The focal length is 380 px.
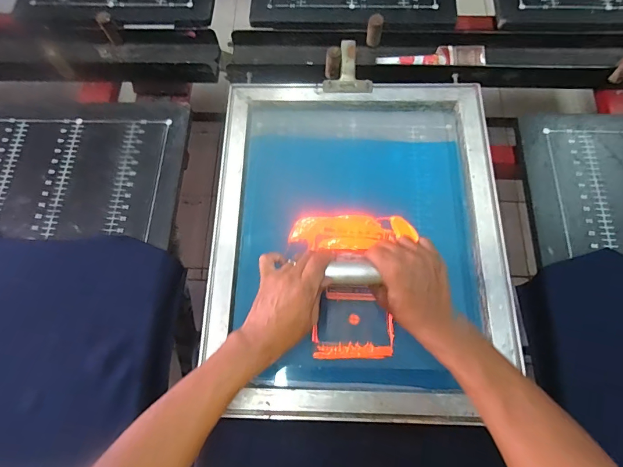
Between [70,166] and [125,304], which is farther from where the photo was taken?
[70,166]

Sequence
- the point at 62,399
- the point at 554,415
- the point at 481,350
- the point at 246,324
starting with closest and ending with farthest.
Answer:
the point at 554,415, the point at 481,350, the point at 246,324, the point at 62,399

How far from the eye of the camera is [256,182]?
2.028 ft

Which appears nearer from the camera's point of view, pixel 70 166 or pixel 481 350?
pixel 481 350

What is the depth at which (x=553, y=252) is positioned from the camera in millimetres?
564

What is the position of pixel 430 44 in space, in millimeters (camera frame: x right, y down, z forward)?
(208, -332, 680)

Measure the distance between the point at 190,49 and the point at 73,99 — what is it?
22.6 cm

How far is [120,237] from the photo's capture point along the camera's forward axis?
0.582m

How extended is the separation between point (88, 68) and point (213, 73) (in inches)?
9.04

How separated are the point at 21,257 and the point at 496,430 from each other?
667 mm

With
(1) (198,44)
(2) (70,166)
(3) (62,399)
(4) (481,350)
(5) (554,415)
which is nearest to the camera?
(5) (554,415)

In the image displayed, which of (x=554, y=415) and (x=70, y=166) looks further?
(x=70, y=166)

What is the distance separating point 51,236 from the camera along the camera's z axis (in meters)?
0.586

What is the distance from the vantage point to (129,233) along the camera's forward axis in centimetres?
58.7

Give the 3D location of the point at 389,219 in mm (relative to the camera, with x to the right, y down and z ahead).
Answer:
(118, -21, 587)

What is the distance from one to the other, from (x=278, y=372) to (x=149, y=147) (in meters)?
0.423

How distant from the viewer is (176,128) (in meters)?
0.647

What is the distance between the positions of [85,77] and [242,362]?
0.606 meters

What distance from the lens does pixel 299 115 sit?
648 millimetres

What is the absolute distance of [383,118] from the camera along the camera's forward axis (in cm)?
64.3

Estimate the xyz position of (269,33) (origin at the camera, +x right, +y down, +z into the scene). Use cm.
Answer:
(-7.8, -36.9, 70.8)

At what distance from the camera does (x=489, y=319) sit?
1.687 feet

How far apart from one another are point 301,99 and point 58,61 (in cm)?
43.8
